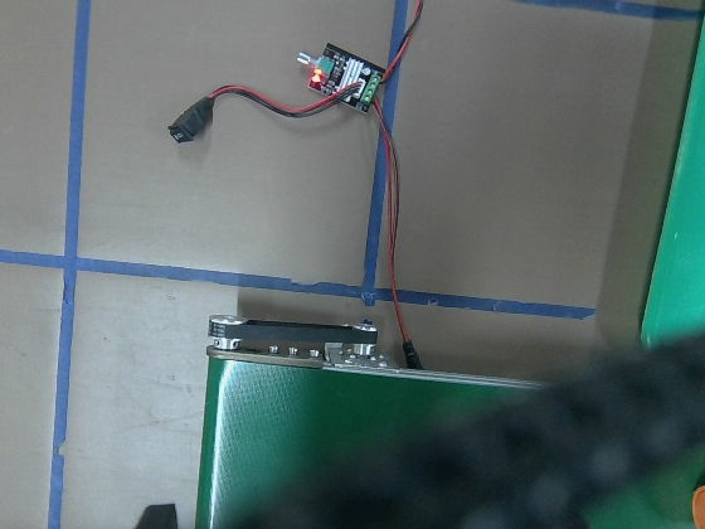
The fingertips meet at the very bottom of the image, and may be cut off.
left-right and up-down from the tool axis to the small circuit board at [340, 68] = 1 cm right, then 20 cm up
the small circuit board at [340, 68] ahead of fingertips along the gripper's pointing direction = 31 cm
